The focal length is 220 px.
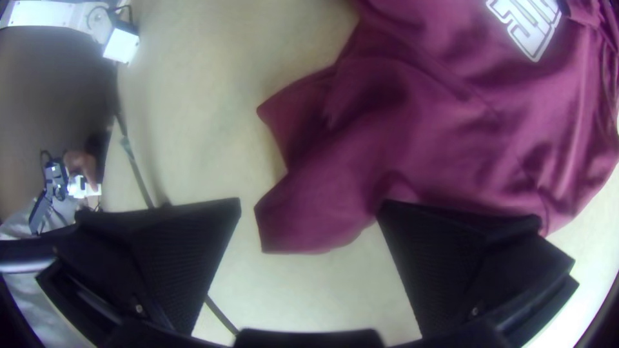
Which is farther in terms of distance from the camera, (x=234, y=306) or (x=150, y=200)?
(x=150, y=200)

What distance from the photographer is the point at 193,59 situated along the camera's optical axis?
0.631ft

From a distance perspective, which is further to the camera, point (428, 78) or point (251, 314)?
point (251, 314)

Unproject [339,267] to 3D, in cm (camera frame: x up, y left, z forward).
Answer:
(-8.0, -2.0, 13.2)

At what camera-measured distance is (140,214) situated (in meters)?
0.052

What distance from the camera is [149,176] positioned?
0.219 metres

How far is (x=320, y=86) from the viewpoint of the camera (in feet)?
0.410

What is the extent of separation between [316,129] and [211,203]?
66 mm

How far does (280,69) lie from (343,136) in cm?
7.5

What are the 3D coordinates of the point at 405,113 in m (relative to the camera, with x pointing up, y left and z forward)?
(0.018, -0.050, 0.107)

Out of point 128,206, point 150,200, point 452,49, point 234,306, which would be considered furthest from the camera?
point 128,206

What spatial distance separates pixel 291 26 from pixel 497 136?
0.159m

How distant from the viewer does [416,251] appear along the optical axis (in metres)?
0.071

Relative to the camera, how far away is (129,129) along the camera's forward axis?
0.249m

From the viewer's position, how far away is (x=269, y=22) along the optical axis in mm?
159

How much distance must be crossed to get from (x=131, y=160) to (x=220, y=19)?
0.756ft

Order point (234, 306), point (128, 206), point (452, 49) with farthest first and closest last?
point (128, 206), point (234, 306), point (452, 49)

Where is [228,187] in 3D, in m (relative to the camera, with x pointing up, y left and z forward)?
(-0.032, 0.065, 0.167)

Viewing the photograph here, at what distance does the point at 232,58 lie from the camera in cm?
17.1

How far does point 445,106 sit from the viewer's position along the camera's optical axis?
0.103m

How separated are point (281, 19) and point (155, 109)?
18.3cm

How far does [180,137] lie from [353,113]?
0.171 metres

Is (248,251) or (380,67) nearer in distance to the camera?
(380,67)
